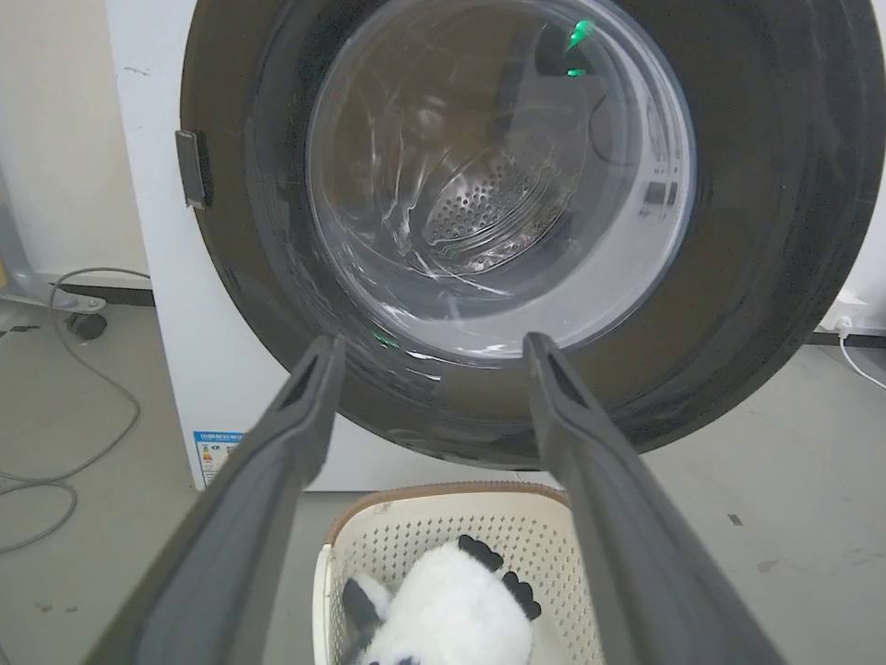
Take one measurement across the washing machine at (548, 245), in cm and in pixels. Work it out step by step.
True size ≈ 57.5 cm
Edge pixels: (145, 245), (860, 245)
Apparent size = 860 - 145 = 715 px
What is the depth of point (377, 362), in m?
0.473
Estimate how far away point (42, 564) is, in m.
0.533
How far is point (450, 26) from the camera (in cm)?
38.0
